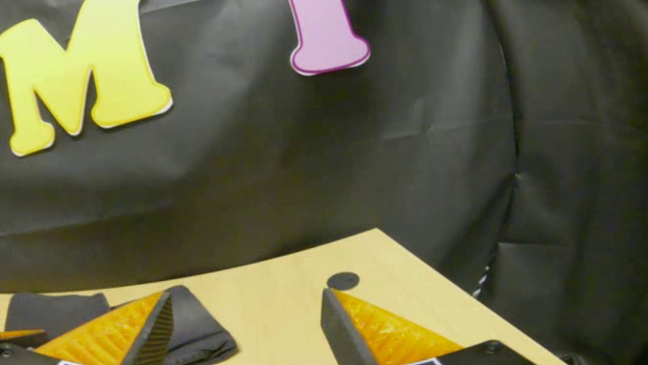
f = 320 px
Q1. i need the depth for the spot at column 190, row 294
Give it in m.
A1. 0.502

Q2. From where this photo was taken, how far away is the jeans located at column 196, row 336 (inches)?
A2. 14.7

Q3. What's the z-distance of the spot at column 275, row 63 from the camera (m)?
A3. 0.500

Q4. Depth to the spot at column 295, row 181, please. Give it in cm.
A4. 59.6

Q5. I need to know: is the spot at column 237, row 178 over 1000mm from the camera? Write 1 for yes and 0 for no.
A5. 0

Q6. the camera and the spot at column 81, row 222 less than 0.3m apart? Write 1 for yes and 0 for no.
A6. 0

